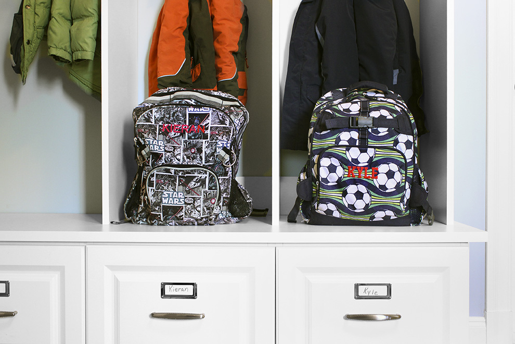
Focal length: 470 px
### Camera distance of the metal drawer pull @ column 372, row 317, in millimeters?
The metal drawer pull @ column 372, row 317 sits about 1201 mm away.

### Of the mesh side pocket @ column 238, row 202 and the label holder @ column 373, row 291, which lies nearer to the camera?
the label holder

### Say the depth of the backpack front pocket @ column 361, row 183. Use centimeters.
Depth: 127.9 cm.

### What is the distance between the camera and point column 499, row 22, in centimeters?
It's 168.3 cm away.

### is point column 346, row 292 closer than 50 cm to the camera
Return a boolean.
False

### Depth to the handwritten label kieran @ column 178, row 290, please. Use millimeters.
The handwritten label kieran @ column 178, row 290 sits about 1216 mm away.

